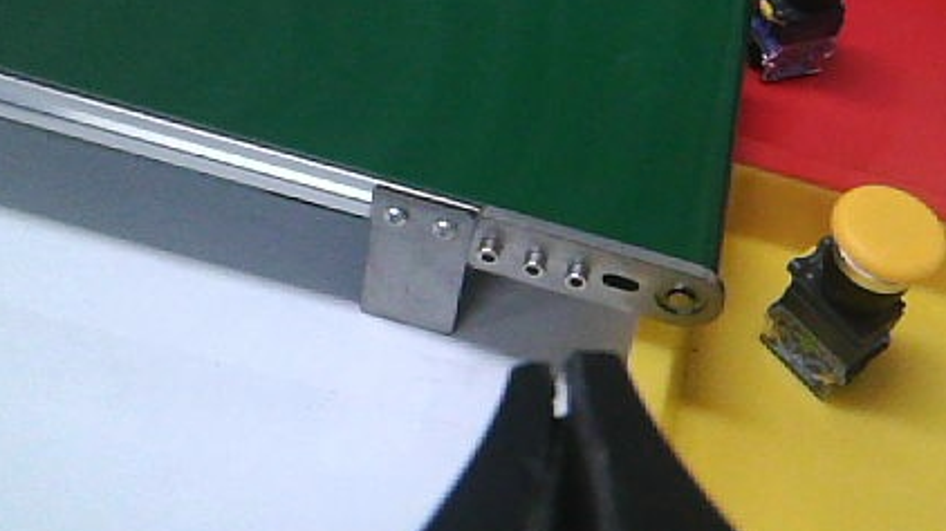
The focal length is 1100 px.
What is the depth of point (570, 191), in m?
0.352
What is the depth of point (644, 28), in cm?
41.0
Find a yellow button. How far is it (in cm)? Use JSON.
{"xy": [888, 236], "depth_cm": 35.4}
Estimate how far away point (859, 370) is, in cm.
39.5
